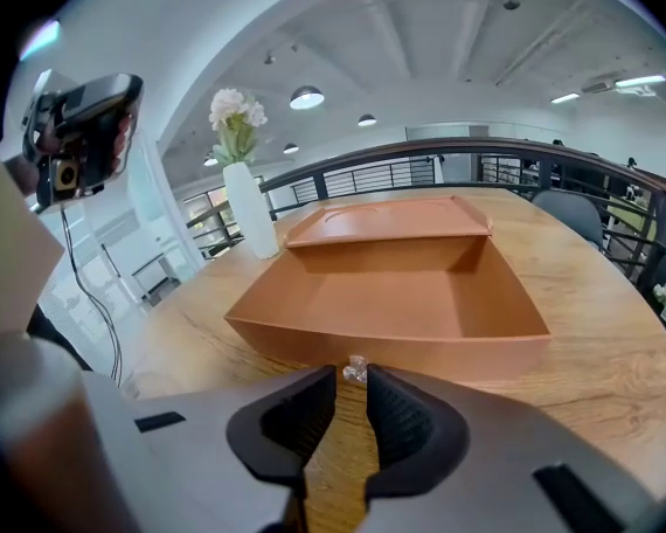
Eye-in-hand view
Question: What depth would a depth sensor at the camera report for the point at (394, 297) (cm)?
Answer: About 19.2 cm

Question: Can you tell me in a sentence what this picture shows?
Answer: A gripper with black fingertips reaches toward an open, empty orange-brown box on a round wooden table.

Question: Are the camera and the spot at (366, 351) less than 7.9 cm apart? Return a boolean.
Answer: False

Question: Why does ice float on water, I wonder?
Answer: Ice floats because water expands as it freezes, making it less dense than the liquid.

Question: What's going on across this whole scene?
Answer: In a bright white indoor space, a gripper with two black fingertips points at an open box on a wooden table, with a white vase of pale flowers standing nearby. Another device with a dangling cable is held up on the left. Behind the table are dark railings, a grey chair and ceiling lights.

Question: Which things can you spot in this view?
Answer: I can see a gripper, an open box, a wooden table, a vase of flowers, a handheld device with a cable, railings, a chair and ceiling lights.

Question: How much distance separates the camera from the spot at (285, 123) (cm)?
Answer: About 470.1 cm

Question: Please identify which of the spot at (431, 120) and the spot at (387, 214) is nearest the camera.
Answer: The spot at (387, 214)

